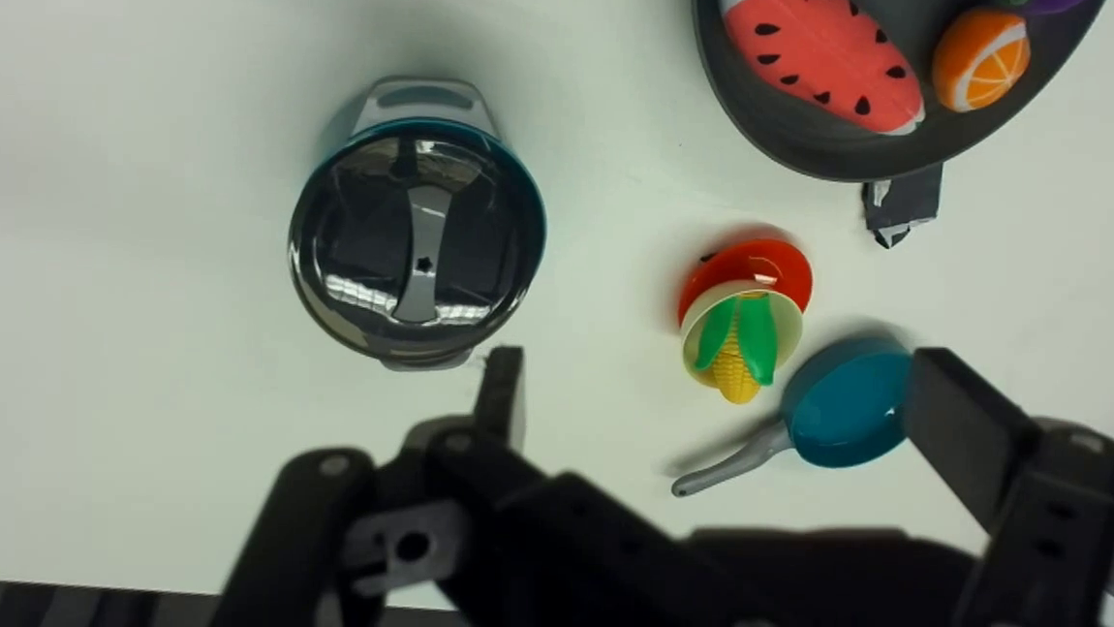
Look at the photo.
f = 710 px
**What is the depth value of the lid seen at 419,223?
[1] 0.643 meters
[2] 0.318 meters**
2

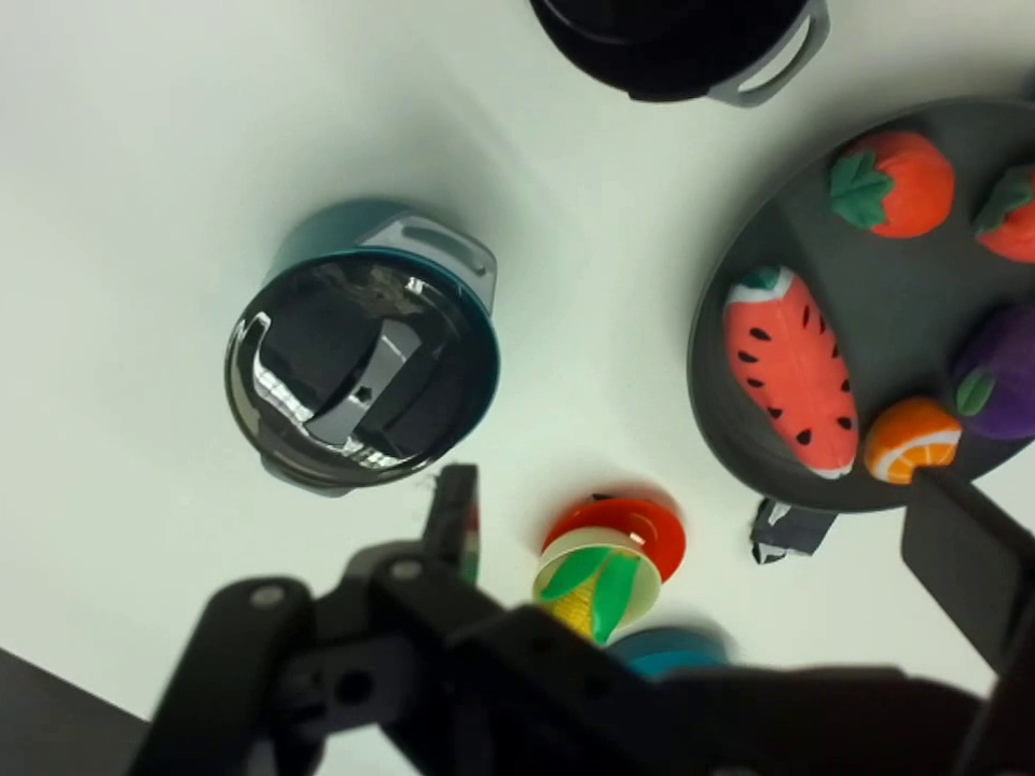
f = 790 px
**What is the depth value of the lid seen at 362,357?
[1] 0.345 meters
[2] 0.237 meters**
1

